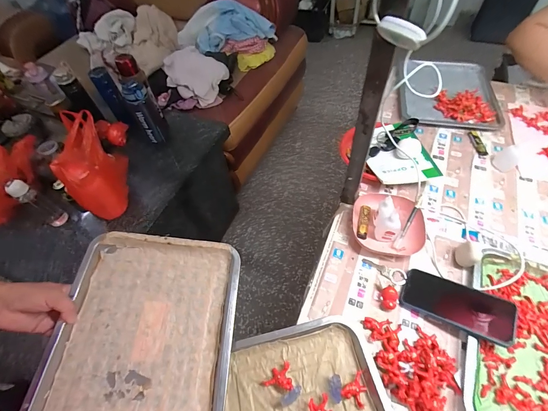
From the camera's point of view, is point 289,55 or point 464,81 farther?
point 289,55

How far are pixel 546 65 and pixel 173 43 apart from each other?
63.48 inches

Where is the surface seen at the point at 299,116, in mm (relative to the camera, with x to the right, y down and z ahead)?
(179, -635, 1978)

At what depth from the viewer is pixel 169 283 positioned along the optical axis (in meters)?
0.488

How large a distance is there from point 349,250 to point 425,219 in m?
0.186

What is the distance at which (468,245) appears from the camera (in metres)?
0.517

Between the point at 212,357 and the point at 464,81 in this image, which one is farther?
the point at 464,81

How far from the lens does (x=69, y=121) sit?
681 millimetres

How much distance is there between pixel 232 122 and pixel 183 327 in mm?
896

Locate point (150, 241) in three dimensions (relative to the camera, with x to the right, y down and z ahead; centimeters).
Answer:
(-22.2, 6.6, 49.7)

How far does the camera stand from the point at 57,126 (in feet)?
3.821

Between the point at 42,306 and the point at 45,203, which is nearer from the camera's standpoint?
the point at 42,306

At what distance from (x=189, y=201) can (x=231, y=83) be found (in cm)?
56.6

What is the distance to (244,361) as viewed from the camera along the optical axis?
459 mm

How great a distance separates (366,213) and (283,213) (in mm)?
857

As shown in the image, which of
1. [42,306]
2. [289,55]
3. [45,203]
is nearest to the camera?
[42,306]

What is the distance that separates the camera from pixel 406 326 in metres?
0.476

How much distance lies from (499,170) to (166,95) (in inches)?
48.15

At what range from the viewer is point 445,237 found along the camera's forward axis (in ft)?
1.851

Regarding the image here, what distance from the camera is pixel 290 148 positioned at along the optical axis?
68.31 inches

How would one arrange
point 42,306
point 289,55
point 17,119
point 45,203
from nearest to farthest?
1. point 42,306
2. point 45,203
3. point 17,119
4. point 289,55

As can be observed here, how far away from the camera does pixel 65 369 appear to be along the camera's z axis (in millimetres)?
397

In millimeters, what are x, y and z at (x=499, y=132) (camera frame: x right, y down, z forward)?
(581, -190, 713)
